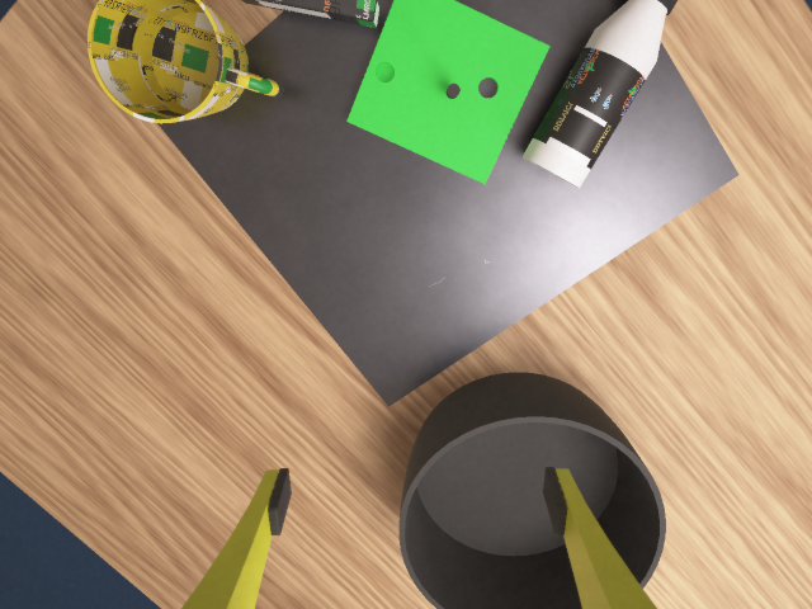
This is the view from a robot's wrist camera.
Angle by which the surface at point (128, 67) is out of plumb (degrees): 5
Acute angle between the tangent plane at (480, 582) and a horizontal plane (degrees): 86
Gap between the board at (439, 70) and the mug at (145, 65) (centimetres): 5.3
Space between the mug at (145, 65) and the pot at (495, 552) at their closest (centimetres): 27.2
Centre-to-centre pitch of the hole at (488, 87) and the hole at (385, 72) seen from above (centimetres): 7.8
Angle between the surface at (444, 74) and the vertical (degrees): 90
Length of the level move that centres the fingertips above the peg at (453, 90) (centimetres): 10.7
